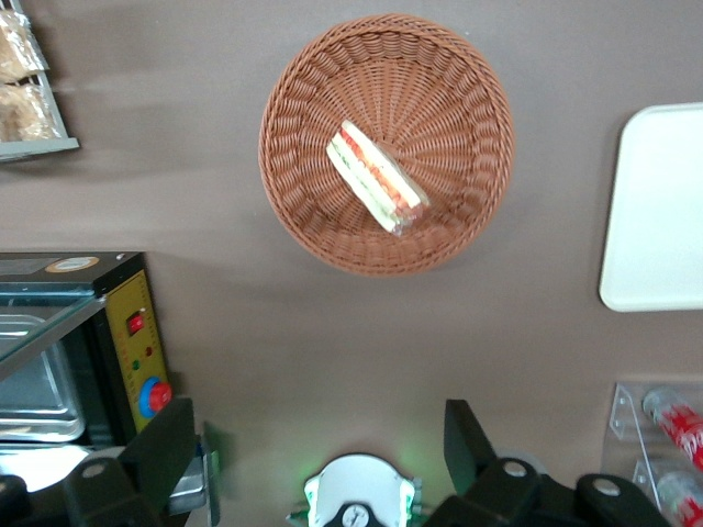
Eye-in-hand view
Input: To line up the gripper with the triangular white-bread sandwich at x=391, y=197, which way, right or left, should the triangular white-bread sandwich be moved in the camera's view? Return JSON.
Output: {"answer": "left"}
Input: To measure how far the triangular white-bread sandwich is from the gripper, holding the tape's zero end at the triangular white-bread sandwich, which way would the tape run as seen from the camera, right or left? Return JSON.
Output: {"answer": "left"}
